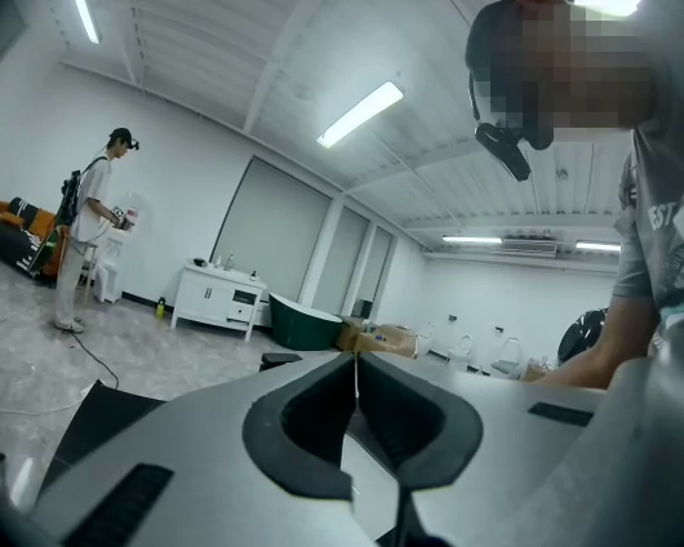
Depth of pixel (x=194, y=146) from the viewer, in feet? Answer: The depth is 6.8 ft.
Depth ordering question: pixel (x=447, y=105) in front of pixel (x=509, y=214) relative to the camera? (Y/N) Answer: Y
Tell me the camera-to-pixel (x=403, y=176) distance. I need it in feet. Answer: About 7.8 ft from the camera.
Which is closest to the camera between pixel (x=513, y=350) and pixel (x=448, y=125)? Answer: I'd say pixel (x=448, y=125).
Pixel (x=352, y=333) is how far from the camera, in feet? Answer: Roughly 10.0 ft from the viewpoint.
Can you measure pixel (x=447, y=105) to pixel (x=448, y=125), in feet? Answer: About 0.9 ft.
